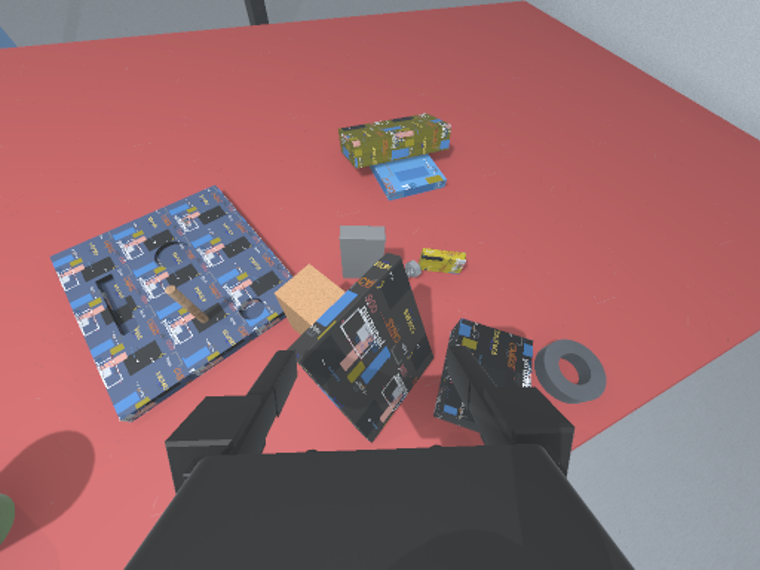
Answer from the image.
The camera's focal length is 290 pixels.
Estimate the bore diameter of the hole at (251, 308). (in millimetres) 25 millimetres
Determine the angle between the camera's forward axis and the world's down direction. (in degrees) 30 deg
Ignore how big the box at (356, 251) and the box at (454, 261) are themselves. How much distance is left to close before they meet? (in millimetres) 47 millimetres
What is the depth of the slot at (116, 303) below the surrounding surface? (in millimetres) 9 millimetres
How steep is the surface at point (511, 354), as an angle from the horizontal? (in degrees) 0 deg
